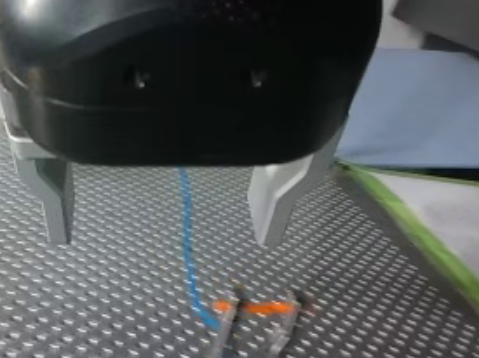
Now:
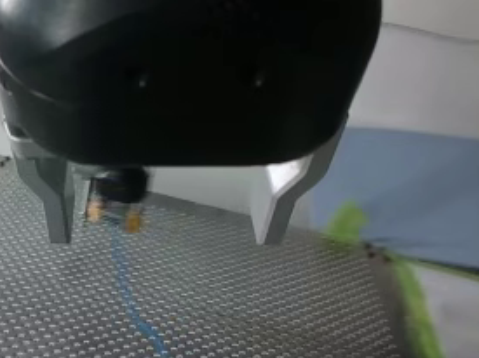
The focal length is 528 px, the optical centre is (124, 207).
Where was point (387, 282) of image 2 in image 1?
[360, 192]
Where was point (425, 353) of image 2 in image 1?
[440, 261]
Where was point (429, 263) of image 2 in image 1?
[388, 169]
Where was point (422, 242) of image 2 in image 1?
[373, 149]
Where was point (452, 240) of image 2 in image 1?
[402, 143]
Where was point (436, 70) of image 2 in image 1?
out of view
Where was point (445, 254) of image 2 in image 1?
[400, 159]
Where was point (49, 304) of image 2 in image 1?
out of view
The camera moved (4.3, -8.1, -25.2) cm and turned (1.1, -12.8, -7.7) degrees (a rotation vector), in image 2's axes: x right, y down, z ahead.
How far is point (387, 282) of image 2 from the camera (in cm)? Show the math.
Match in image 1: (360, 192)
Lens distortion: small
Corrected for the turn = (360, 192) rotated by (-1.1, 12.8, 7.7) degrees = (519, 246)
Disparity in x = 519 − 387 = 132 px
Pixels from centre = 519 − 124 = 395 px
Depth = (focal length × move right − pixels from centre × move ahead) ÷ disparity = (528 × 4.3 − 395 × (-25.2)) ÷ 132 = (2270.4 − (-9954)) ÷ 132 = 12224.4 ÷ 132 = 92.6 cm
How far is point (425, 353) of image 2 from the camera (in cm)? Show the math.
Match in image 1: (440, 261)
Lens distortion: small
Corrected for the turn = (440, 261) rotated by (-1.1, 12.8, 7.7) degrees = (616, 341)
Disparity in x = 616 − 425 = 191 px
Pixels from centre = 616 − 124 = 492 px
Depth = (focal length × move right − pixels from centre × move ahead) ÷ disparity = (528 × 4.3 − 492 × (-25.2)) ÷ 191 = (2270.4 − (-12398.4)) ÷ 191 = 14668.8 ÷ 191 = 76.8 cm
